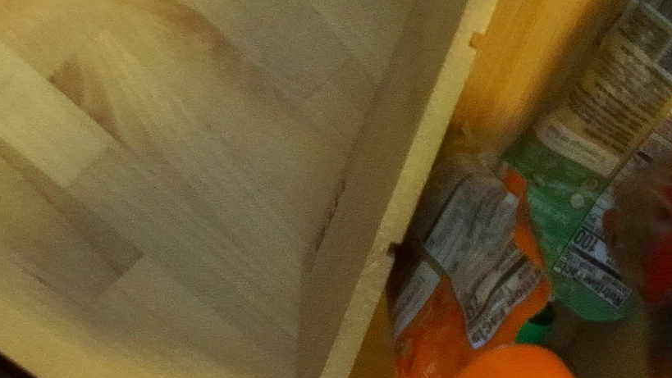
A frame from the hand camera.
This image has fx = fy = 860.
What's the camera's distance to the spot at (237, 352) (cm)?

37.3

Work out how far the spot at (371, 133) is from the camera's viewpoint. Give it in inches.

12.2

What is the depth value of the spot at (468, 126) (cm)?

32.4

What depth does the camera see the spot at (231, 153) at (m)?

0.340

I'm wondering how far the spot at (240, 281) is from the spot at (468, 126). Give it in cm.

11.3

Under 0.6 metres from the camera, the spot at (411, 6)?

yes

